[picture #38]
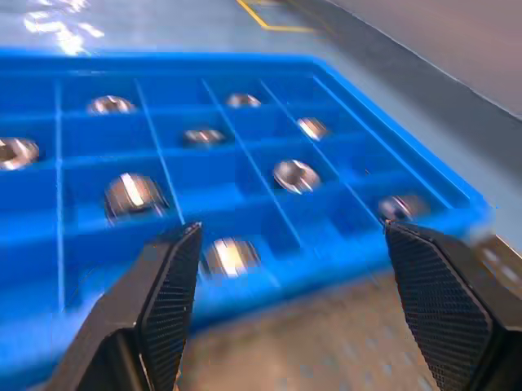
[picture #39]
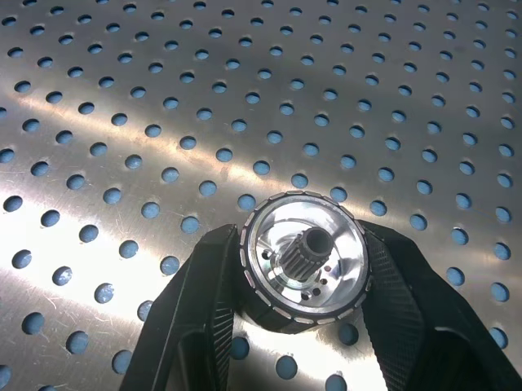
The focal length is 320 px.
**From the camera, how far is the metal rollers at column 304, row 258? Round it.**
0.08 m

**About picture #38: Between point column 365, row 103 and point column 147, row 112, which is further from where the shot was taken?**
point column 365, row 103

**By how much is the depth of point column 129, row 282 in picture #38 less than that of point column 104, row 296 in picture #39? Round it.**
0.04 m

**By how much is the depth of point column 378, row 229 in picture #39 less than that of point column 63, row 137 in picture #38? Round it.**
0.13 m

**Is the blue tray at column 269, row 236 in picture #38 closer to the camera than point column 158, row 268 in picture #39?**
no

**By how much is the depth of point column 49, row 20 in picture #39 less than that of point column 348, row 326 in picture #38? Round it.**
0.03 m

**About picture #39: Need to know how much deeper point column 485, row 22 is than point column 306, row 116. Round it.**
0.04 m

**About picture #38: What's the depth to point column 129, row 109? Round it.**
0.26 m

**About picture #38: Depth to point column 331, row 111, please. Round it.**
0.31 m

